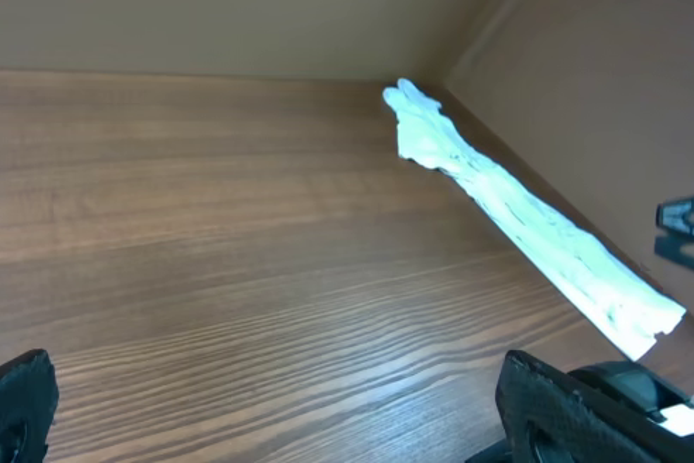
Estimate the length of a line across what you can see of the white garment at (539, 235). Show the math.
True size ≈ 58.8 cm
Opposite edges: (395, 115), (659, 335)
Size in the image = sqrt((659 - 395)^2 + (335 - 115)^2) = 344 px
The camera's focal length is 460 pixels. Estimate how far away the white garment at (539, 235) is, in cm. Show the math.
Depth = focal length * true size / size in the image = 460 * 58.8 / 344 = 78.6 cm
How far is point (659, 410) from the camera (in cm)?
36.8
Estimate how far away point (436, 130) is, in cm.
94.6
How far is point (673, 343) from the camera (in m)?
0.710
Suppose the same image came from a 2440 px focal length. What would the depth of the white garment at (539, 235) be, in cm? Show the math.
Depth = focal length * true size / size in the image = 2440 * 58.8 / 344 = 417.1 cm
